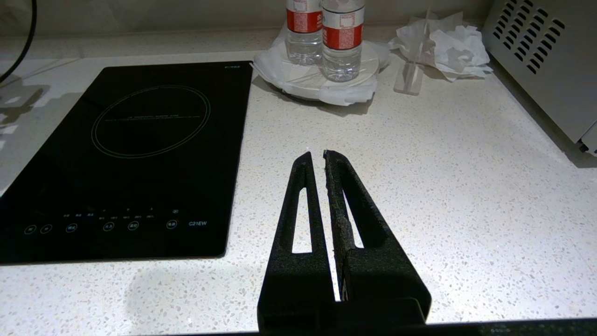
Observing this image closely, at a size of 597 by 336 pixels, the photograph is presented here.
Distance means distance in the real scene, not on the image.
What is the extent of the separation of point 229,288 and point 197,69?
1.484ft

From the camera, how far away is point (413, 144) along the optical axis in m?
0.448

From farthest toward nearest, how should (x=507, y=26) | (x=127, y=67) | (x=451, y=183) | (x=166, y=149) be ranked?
1. (x=127, y=67)
2. (x=507, y=26)
3. (x=166, y=149)
4. (x=451, y=183)

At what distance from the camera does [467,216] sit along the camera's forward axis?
1.194ft

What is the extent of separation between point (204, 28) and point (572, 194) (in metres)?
0.695

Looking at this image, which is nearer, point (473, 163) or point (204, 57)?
point (473, 163)

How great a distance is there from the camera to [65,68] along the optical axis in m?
0.626

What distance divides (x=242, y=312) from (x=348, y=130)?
11.85 inches

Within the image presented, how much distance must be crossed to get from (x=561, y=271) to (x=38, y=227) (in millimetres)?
606

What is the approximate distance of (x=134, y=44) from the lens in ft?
2.112

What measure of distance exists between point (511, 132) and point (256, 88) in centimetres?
43.0

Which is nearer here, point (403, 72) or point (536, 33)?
point (536, 33)

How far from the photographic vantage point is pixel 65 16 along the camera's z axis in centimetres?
61.0

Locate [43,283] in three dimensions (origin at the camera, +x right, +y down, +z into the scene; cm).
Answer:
(-27.7, 12.1, 32.4)

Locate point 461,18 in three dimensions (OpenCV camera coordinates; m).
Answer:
(0.330, -0.312, 0.601)

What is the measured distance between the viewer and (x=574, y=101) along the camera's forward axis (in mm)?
409

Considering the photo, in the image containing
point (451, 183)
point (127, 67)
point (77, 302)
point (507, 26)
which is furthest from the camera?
point (127, 67)

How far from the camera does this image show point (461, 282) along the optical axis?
1.023 feet

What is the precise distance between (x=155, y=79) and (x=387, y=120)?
1.462ft

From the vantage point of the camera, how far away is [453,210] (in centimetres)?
37.0

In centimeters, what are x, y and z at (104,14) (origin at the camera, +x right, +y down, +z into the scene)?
(-39.8, -32.4, 60.9)

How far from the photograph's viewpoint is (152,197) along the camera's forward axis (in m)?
0.392

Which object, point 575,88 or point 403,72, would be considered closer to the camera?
point 575,88
